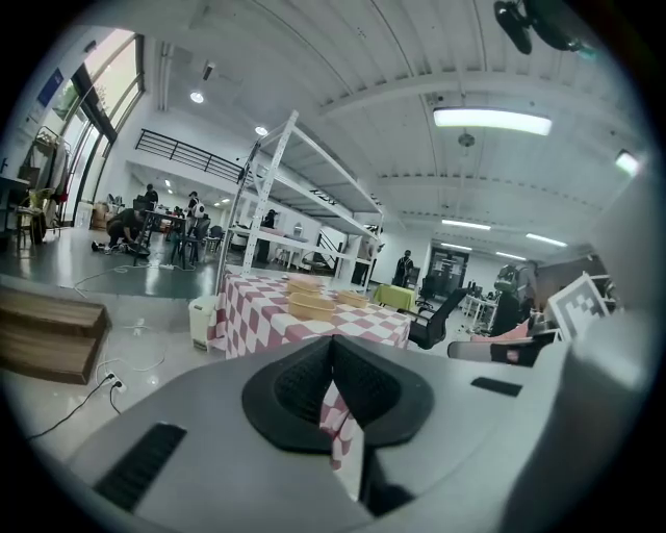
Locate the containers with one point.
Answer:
(309, 303)

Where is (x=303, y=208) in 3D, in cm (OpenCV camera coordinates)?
(-33.2, -62.4, 180.0)

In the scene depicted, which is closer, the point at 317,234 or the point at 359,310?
the point at 359,310

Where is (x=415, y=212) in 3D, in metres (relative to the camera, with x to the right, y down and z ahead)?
(2.677, -1.530, 4.514)

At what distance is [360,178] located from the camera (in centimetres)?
283.5

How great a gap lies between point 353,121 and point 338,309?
247.2cm

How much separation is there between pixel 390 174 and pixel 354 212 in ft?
4.082

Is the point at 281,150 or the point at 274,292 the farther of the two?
the point at 281,150

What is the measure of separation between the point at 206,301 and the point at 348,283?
6.452ft

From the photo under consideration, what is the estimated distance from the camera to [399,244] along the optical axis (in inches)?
221.06

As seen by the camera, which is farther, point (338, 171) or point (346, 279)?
point (346, 279)

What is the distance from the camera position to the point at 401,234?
5606mm

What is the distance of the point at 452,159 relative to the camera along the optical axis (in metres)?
1.890

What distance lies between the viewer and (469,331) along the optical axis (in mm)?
2841

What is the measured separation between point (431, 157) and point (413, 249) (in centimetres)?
377.2

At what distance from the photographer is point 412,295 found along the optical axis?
2.737 metres

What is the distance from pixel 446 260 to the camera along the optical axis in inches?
202.37

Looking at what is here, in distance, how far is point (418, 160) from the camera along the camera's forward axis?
2241mm
